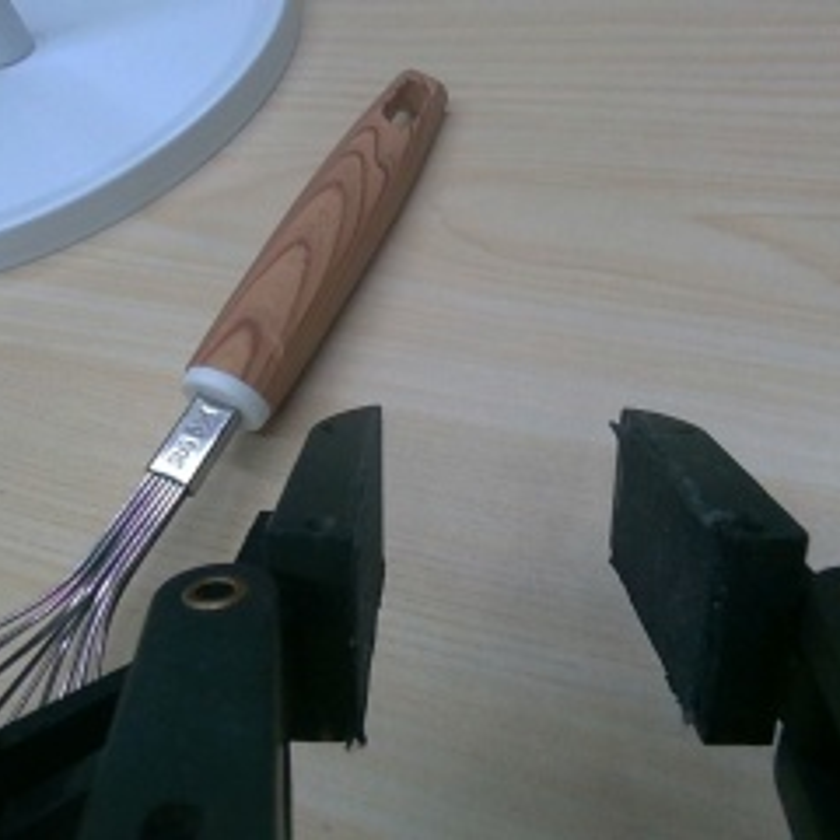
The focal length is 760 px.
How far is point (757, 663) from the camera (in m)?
0.07
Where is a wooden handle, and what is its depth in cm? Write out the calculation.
Location: (274, 320)
Edge pixels: (288, 216), (367, 268)
Size in pixels = sqrt((367 - 288)^2 + (268 - 216)^2) = 95 px
Actual size: about 2.2 cm
Distance = focal length * actual size / size in pixels = 760 * 2.2 / 95 = 17.6 cm
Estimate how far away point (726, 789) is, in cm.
12.2
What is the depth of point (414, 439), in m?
0.17
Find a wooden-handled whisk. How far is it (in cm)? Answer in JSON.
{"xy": [26, 659], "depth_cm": 15.4}
